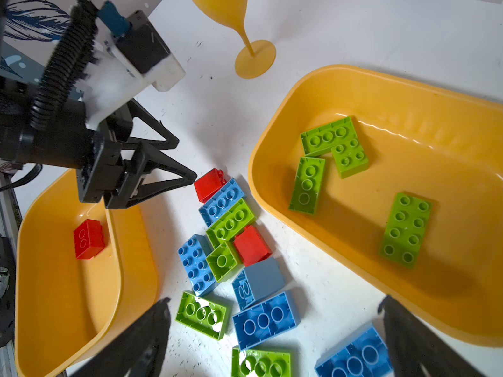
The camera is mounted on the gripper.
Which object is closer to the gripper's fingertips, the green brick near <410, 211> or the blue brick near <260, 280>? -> the blue brick
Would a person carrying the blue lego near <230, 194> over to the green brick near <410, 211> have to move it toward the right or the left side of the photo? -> right
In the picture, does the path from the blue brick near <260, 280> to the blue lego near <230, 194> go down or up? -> up
